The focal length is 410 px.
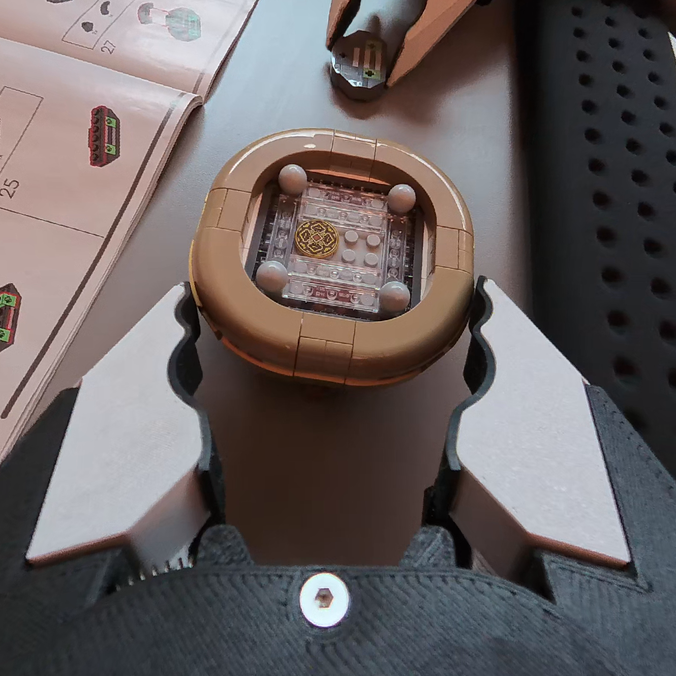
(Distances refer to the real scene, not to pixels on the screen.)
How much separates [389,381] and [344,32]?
0.720 ft

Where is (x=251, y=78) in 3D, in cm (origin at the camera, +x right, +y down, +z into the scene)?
(-4.9, -14.9, 22.5)

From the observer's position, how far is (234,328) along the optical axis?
11.9cm

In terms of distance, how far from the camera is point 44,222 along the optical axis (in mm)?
178

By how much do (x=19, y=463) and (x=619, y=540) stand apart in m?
0.10

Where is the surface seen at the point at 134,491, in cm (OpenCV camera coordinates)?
(-3.3, 2.5, 6.8)

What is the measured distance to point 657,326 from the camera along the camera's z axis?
0.579 ft

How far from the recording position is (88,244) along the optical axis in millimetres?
178

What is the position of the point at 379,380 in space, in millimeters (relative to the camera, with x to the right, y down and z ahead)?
(13, 13, 126)

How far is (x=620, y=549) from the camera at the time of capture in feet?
0.20

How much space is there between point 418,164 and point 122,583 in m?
0.14

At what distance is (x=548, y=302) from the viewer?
18.4cm

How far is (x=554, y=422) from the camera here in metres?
0.08

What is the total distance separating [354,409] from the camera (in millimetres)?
169

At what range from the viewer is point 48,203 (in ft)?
0.59
